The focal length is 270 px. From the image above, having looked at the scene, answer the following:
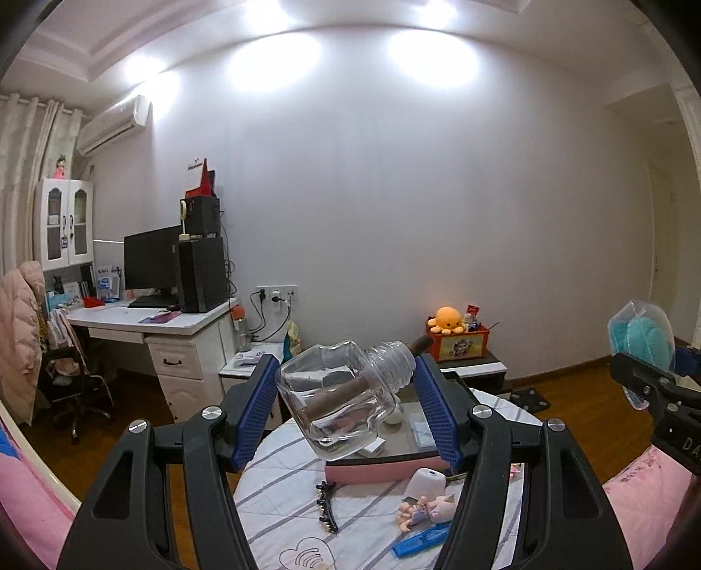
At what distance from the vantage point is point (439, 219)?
4.670 ft

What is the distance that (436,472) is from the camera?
11.76 inches

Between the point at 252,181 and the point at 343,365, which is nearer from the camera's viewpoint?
the point at 343,365

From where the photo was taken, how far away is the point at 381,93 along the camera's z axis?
1.293 metres

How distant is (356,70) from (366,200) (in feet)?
2.871

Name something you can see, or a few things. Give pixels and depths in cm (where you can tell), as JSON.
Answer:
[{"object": "plush", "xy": [447, 319], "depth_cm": 132.3}, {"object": "black hair clip", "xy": [327, 507], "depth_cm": 28.2}, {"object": "clear glass bottle", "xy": [338, 406]}, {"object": "white desk", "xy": [154, 329], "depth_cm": 100.9}, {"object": "pink-sided tray", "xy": [377, 472], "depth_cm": 32.8}]

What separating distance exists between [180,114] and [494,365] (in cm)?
252.8

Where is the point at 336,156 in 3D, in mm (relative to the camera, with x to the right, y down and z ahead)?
(-43, -732, 1374)

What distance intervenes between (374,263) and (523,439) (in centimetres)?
143.6

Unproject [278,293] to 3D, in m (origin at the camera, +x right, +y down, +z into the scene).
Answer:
(-0.374, 0.024, 1.511)

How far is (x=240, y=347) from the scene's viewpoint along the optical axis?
4.734 ft

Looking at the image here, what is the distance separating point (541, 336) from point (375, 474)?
1.826m

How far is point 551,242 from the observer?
1.419 metres

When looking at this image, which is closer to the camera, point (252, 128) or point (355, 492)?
point (355, 492)

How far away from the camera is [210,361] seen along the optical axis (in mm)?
1148

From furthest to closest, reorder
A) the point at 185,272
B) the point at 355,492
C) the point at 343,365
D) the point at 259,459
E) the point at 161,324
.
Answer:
the point at 185,272 > the point at 161,324 > the point at 259,459 > the point at 355,492 > the point at 343,365

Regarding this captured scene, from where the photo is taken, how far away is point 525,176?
53.18 inches

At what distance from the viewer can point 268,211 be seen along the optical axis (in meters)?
1.439
